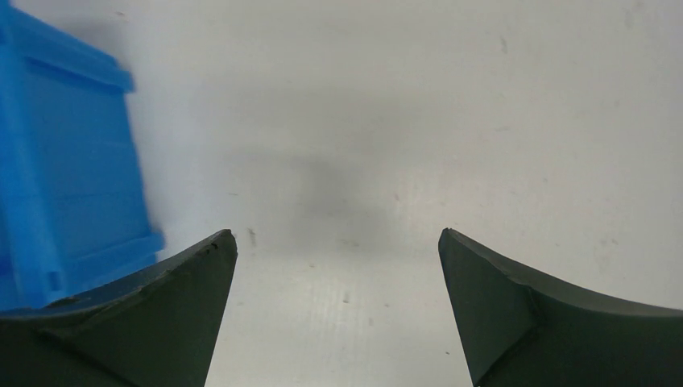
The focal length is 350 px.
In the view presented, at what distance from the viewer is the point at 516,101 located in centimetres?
29.0

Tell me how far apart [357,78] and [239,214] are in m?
0.153

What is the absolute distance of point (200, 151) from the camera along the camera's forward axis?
0.976 ft

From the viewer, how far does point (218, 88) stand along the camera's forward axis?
29.3 cm

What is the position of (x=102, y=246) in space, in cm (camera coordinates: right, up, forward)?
(-16.2, -3.4, 23.4)

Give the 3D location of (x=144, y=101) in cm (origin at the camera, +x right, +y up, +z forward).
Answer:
(-16.9, 8.2, 29.5)

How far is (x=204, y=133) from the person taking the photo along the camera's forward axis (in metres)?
0.296

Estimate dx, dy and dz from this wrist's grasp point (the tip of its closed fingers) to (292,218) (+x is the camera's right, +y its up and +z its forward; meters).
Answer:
(-0.041, -0.001, 0.150)

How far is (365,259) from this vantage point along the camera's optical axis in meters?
0.301

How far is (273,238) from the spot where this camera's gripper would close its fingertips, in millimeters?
164

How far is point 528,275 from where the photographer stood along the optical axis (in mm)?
93

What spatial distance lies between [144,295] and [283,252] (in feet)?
0.729

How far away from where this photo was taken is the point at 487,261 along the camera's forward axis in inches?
4.09

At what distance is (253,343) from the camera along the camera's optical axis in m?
0.308

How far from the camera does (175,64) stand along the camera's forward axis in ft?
0.960

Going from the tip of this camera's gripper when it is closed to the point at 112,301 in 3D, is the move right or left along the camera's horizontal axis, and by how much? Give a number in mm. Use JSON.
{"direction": "left", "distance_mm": 48}

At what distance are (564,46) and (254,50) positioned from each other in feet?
0.845

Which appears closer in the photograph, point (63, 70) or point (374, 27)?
point (63, 70)

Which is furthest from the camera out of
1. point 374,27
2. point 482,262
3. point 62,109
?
point 374,27

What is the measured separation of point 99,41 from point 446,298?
0.370 m

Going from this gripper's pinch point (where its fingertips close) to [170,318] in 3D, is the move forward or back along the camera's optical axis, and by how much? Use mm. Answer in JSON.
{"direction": "back", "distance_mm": 57}

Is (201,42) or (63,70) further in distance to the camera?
(201,42)

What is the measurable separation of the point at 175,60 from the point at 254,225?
0.154 m

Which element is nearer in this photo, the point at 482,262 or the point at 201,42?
the point at 482,262

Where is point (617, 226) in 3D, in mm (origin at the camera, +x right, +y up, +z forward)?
(236, -26, 295)

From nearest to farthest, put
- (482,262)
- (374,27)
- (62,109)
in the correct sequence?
(482,262), (62,109), (374,27)

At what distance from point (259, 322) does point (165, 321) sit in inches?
9.15
